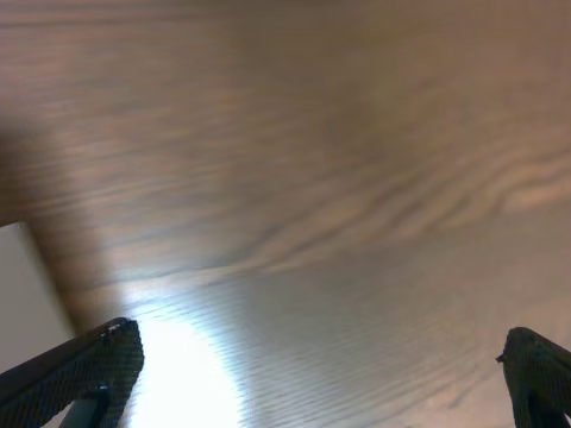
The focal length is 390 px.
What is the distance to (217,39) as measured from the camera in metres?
0.27

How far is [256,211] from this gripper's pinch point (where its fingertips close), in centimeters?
20.7

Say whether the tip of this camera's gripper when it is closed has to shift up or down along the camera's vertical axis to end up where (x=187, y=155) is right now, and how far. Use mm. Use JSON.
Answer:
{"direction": "up", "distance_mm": 77}

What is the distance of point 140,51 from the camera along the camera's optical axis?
0.876 feet

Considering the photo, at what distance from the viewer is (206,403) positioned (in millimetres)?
314

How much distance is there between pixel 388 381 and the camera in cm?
34.0

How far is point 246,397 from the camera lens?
1.045ft

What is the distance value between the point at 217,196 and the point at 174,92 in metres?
0.08

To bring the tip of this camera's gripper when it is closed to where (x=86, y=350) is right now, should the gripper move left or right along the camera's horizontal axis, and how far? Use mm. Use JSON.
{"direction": "left", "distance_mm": 49}

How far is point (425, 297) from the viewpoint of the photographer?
33.3 cm

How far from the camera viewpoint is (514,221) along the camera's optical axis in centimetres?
33.7

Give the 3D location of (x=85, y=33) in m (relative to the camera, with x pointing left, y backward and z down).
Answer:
(0.129, -0.260, -0.117)

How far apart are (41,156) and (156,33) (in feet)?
0.37

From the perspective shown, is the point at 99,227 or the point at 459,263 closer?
the point at 99,227

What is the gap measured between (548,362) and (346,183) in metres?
0.24

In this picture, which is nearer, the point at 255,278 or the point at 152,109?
the point at 152,109

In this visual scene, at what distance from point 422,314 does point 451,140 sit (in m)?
0.15

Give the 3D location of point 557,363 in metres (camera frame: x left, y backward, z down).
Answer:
(-0.053, -0.071, 0.029)

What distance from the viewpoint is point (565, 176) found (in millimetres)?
340

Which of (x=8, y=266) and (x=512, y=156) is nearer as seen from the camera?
(x=8, y=266)

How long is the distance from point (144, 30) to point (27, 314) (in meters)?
0.21

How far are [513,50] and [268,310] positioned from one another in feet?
0.99

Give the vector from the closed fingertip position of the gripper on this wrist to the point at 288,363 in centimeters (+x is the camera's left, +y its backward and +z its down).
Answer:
(0.5, -22.6, 8.9)

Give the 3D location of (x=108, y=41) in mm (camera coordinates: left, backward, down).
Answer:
(116, -263, -114)

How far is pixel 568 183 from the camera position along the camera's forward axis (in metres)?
0.34
